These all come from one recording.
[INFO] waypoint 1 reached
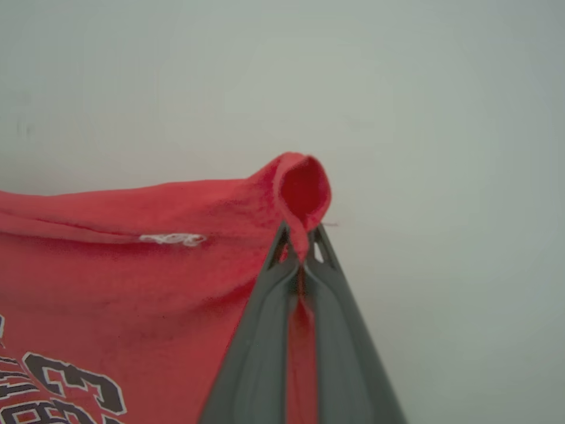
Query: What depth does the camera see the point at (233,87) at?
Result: Roughly 221 millimeters
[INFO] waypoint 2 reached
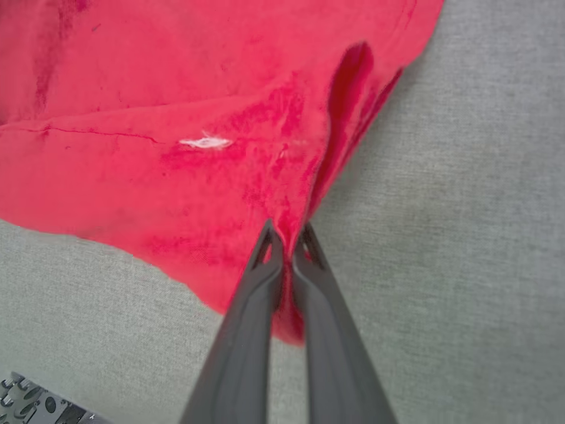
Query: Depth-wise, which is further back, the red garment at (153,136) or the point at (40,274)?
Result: The point at (40,274)
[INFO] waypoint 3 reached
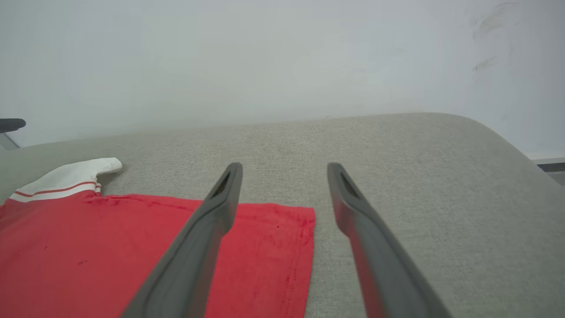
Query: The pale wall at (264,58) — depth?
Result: Roughly 484 millimeters
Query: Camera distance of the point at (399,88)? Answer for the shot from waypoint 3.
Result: Roughly 512 millimeters
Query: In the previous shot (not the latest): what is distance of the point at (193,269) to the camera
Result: Roughly 162 millimeters
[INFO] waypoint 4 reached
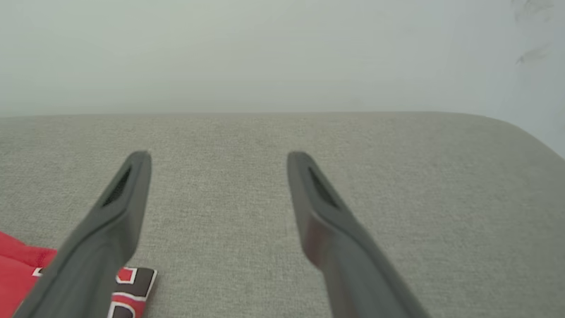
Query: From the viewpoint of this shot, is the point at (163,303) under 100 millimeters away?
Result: No
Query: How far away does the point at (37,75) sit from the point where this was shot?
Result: Roughly 616 millimeters
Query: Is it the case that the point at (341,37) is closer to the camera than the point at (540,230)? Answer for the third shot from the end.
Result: No
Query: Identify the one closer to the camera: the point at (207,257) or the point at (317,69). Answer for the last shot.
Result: The point at (207,257)
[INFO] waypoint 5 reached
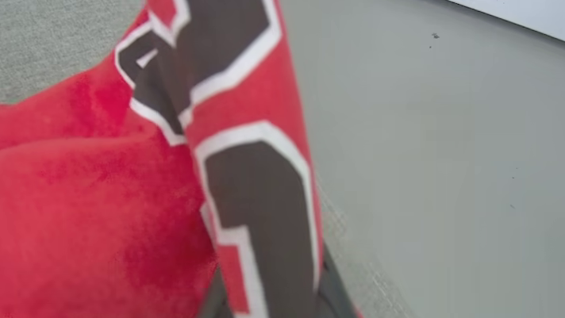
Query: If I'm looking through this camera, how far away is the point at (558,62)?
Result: Roughly 730 millimeters
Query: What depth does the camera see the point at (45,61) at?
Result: Roughly 178 millimeters
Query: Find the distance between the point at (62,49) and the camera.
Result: Roughly 184 millimeters
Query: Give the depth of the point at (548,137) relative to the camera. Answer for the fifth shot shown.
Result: Roughly 648 millimeters
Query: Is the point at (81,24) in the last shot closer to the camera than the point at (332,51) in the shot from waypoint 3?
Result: Yes
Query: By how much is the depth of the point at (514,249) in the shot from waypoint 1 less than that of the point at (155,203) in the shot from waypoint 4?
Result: 100 millimeters
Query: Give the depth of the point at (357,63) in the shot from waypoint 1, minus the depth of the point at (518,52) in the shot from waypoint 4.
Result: -440 millimeters
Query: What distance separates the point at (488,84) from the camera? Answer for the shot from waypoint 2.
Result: Roughly 133 millimeters
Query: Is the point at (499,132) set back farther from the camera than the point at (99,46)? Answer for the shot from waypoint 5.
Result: Yes
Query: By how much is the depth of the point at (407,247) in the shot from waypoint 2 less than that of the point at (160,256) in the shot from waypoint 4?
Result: 135 millimeters
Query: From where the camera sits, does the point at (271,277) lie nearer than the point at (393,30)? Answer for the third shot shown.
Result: Yes
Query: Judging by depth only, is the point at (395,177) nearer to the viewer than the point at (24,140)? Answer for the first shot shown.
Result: Yes
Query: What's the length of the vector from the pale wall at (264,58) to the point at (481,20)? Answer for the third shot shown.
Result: Roughly 452 millimeters
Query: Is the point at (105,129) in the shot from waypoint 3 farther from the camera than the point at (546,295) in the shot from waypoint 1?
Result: Yes
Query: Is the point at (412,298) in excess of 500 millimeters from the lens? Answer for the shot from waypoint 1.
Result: No
